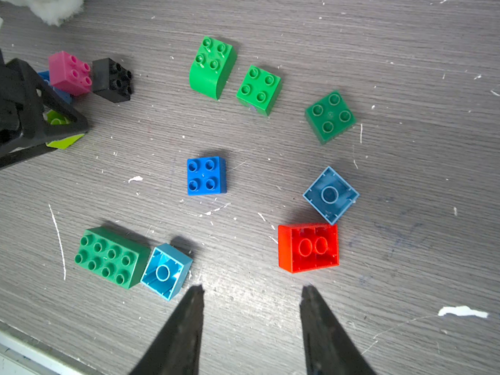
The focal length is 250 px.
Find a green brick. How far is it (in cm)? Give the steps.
Pixel: (109, 254)
Opposite edges: (80, 242), (144, 271)
Span in pixels = √((144 - 80)² + (271 - 242)²) = 70 px
Actual span ≈ 6.8 cm
Depth = focal length · actual span / span in pixels = 250 · 6.8 / 70 = 24.3 cm
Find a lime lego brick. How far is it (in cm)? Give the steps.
Pixel: (258, 93)
Opposite edges: (242, 83), (276, 98)
Span in pixels = √((276 - 242)² + (98 - 83)²) = 37 px
Actual span ≈ 3.3 cm
Depth = focal length · actual span / span in pixels = 250 · 3.3 / 37 = 22.3 cm
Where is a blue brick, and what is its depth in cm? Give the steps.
Pixel: (332, 195)
Opposite edges: (317, 210), (344, 180)
Span in pixels = √((344 - 317)² + (210 - 180)²) = 40 px
Actual span ≈ 3.1 cm
Depth = focal length · actual span / span in pixels = 250 · 3.1 / 40 = 19.4 cm
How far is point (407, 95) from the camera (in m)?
0.214
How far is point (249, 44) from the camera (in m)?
0.250
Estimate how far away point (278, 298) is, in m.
0.216
